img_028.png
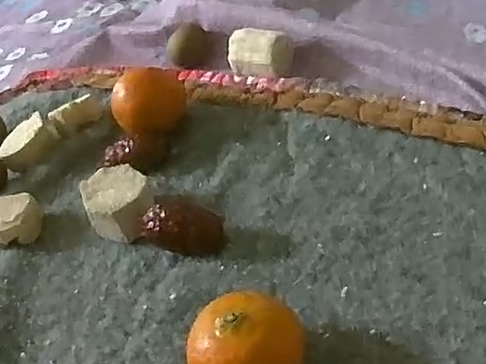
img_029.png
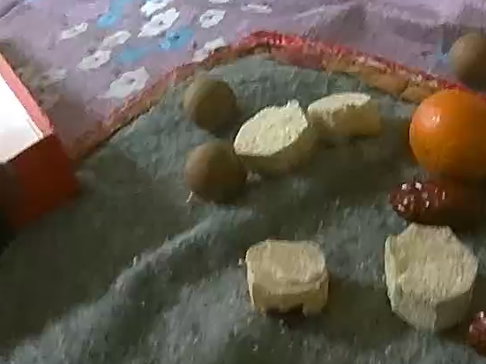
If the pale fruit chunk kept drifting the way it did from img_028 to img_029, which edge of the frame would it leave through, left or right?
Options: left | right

right

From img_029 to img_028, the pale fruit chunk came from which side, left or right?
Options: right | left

right

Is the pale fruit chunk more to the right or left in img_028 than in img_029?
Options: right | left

left

